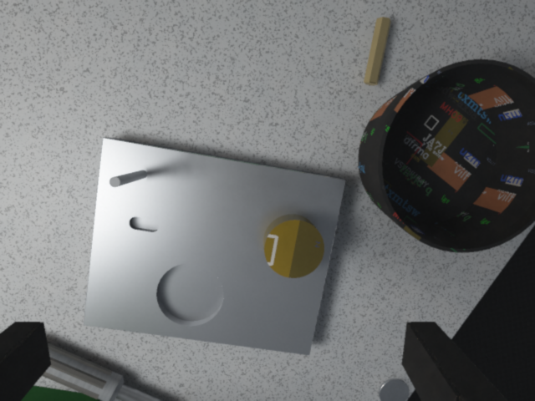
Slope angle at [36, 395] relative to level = 90 deg
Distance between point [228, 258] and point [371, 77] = 14 centimeters
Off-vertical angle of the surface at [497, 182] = 7 deg
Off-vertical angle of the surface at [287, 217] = 4 deg
